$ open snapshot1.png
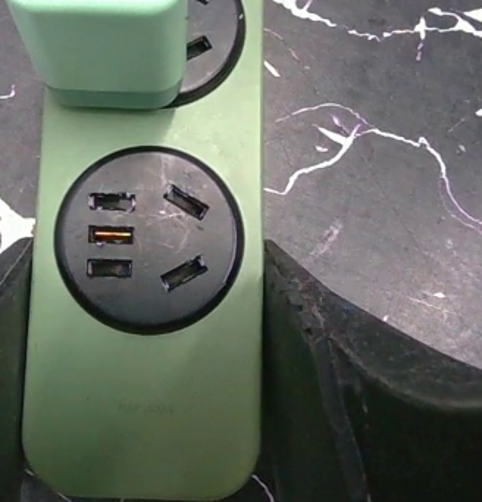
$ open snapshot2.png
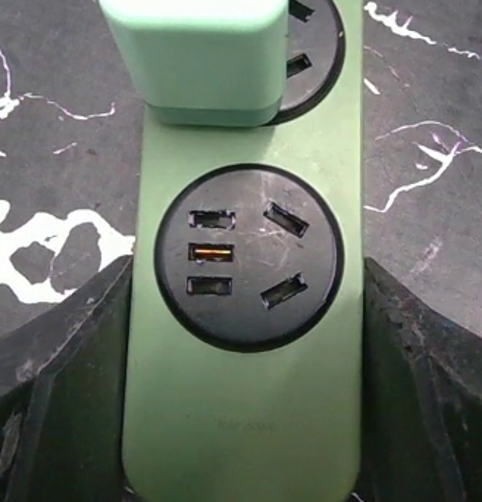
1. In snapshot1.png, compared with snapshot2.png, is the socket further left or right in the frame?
Left.
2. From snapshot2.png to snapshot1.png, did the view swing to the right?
Yes.
